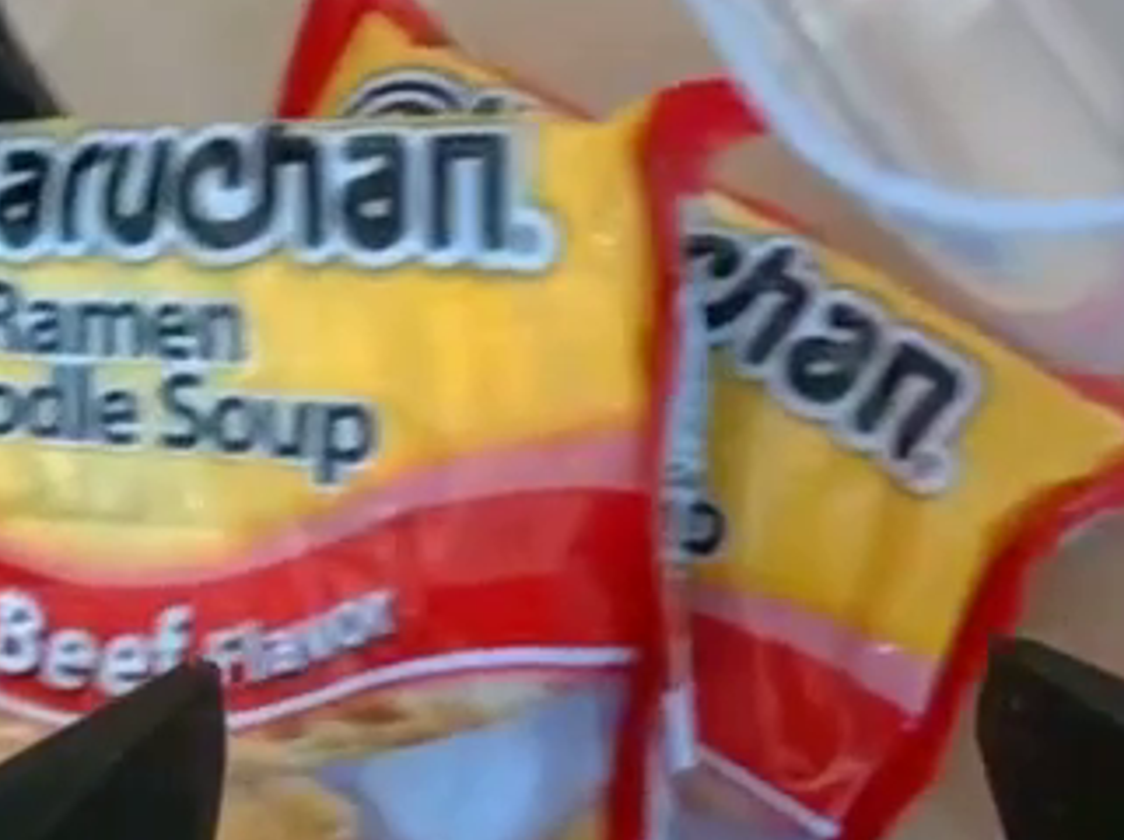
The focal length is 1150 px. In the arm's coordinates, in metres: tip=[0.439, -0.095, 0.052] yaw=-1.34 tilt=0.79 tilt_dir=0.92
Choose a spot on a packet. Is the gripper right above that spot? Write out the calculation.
Packet: at (239, 425)
Spot straight below the gripper: (601, 729)
Offset right in the image ≈ -0.034 m
Offset up in the image ≈ 0.032 m
Image right, in the arm's axes = (cos(yaw), sin(yaw)) = (cos(-1.34), sin(-1.34)) = (0.229, -0.973)
Image up, in the arm's axes = (-sin(yaw), cos(yaw)) = (0.973, 0.229)
Move = offset right × image right + offset up × image up = -0.034 × (0.229, -0.973) + 0.032 × (0.973, 0.229) = (0.023, 0.040) m
New position = tip + move = (0.439, -0.095) + (0.023, 0.040) = (0.462, -0.055) m
Distance to move = √(0.023² + 0.040²) = 0.046 m
Lined up (within 0.02 m)? 0.046 ≥ 0.02, so no
